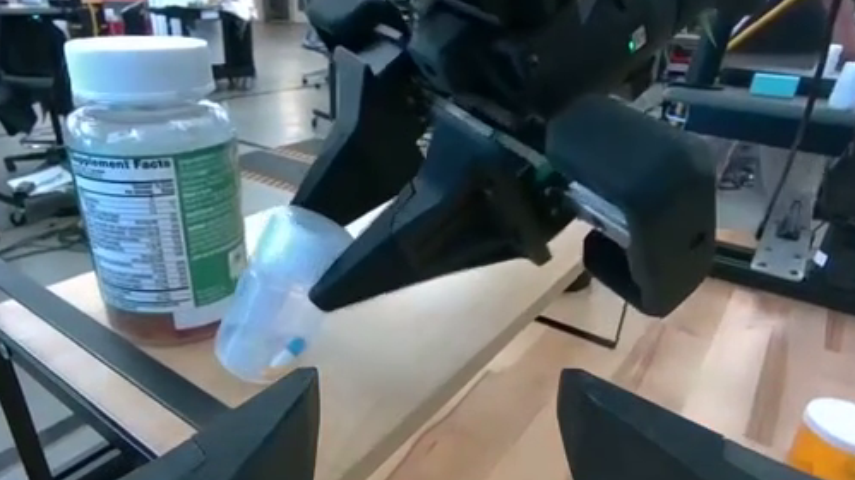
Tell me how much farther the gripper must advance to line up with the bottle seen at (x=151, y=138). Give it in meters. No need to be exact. Approximately 0.10 meters.
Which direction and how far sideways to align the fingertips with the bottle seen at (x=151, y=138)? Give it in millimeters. Probably 94 millimeters left.
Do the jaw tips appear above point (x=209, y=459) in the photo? Yes.
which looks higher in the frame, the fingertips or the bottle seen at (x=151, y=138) In the frame, the bottle seen at (x=151, y=138) appears higher than the fingertips.
